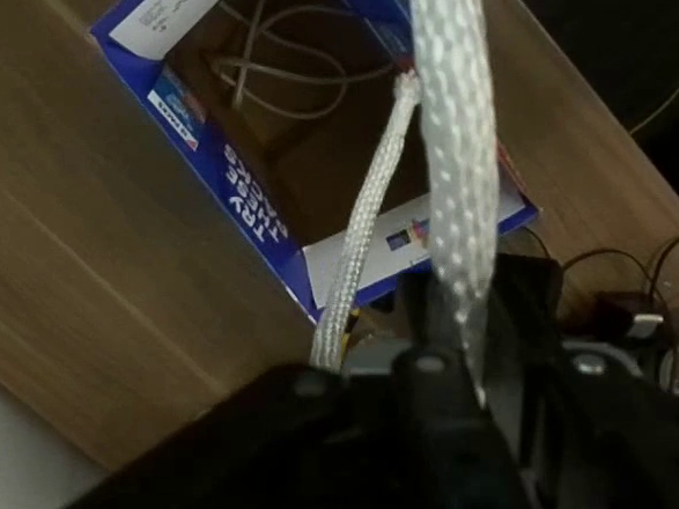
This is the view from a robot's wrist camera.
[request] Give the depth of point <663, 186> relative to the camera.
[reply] 78.7 centimeters
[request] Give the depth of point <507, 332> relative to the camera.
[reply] 14.9 centimeters
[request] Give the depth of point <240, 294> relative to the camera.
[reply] 80.8 centimeters
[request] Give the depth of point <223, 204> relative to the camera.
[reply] 53.0 centimeters
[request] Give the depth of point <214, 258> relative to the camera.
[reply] 79.2 centimeters
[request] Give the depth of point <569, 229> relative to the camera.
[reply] 80.1 centimeters
